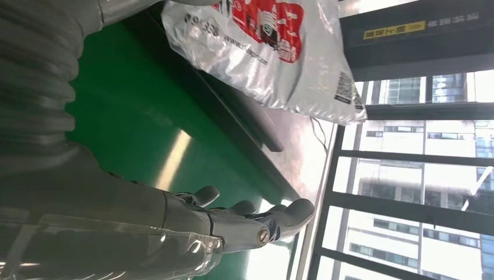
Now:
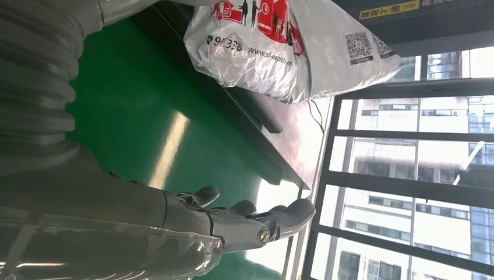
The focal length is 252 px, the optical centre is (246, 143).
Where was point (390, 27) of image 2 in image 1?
[394, 49]
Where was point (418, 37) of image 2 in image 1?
[422, 59]
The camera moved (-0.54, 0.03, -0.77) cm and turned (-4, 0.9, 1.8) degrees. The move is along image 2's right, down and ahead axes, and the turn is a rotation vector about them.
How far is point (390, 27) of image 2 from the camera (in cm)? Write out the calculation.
Match in image 1: (394, 49)
Lens distortion: small
Without the rotation = (394, 49) rotated by (4, -0.9, -1.8) degrees = (390, 25)
Shift in y = 25 - 27 = -2 px, too small to triangulate
Depth by eye: about 40.7 cm
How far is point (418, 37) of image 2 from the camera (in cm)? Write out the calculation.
Match in image 1: (422, 59)
Lens distortion: small
Without the rotation = (422, 59) rotated by (4, -0.9, -1.8) degrees = (418, 34)
Shift in y = 34 - 37 = -3 px, too small to triangulate
Depth by eye: about 38.7 cm
